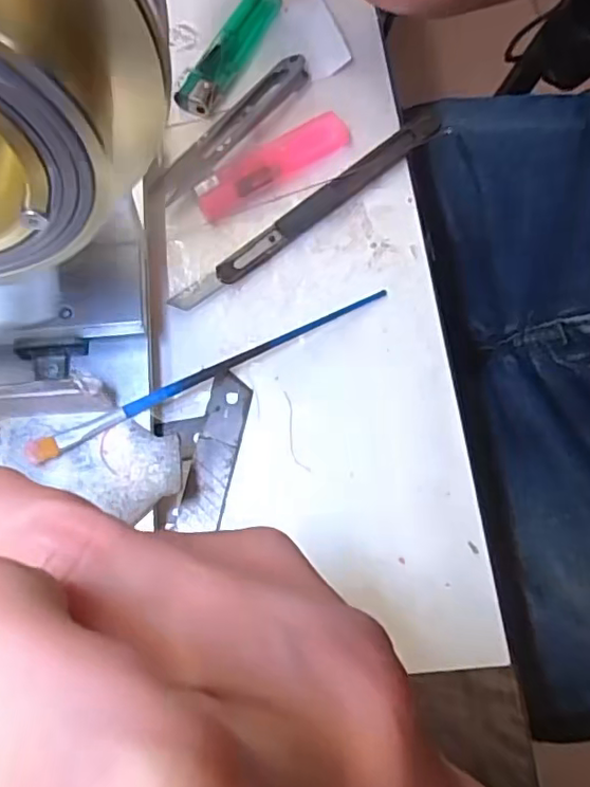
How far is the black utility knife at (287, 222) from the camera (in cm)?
28.3
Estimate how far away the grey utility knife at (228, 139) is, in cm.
29.7
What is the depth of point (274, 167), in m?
0.287
